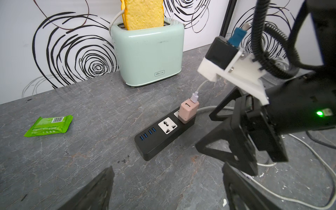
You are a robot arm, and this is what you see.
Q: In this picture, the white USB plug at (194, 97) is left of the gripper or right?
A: right
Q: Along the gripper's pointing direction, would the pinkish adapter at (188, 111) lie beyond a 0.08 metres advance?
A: yep
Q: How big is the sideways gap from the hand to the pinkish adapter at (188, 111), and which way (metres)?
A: right by 0.045 metres
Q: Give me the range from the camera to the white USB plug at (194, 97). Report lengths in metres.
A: 0.253 metres
